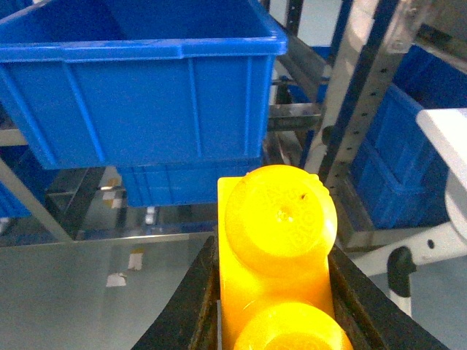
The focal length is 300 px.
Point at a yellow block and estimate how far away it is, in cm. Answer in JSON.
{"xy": [277, 247], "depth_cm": 7.1}
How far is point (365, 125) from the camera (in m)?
0.58
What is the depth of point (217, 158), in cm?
42.8
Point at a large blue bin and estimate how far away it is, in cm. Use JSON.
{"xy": [139, 87], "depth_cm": 34.8}
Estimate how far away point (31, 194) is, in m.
0.66
